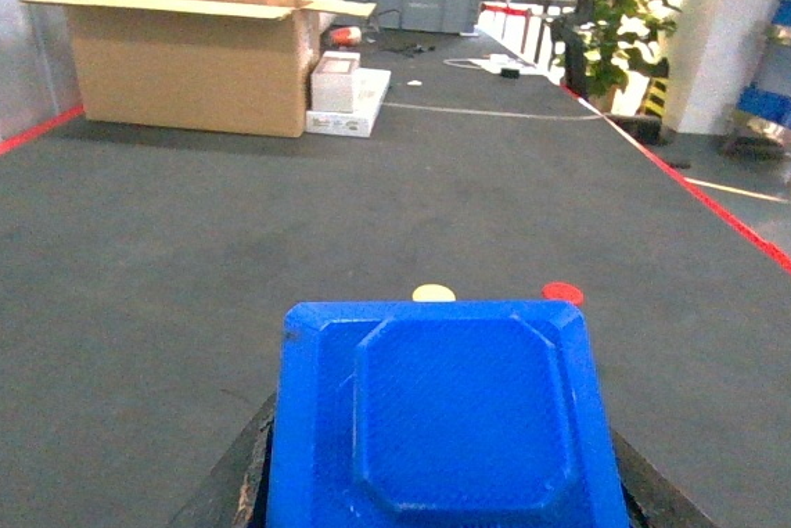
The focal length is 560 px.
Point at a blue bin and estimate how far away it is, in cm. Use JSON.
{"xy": [443, 473], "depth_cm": 6.7}
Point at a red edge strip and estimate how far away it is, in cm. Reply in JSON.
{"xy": [28, 136], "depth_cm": 109.2}
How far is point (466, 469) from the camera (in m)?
0.067
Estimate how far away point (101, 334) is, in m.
0.580
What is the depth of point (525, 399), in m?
0.072
